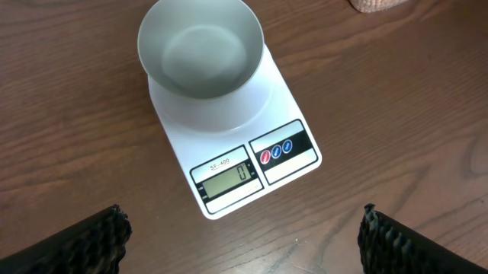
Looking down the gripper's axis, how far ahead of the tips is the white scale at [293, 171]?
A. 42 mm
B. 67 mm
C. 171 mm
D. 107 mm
C
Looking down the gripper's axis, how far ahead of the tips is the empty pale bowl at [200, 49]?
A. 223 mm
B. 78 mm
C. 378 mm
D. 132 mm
A
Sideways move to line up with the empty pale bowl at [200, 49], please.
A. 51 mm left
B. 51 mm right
A
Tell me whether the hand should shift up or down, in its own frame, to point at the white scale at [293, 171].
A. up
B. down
B
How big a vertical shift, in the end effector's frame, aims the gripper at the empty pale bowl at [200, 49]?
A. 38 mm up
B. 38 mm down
A
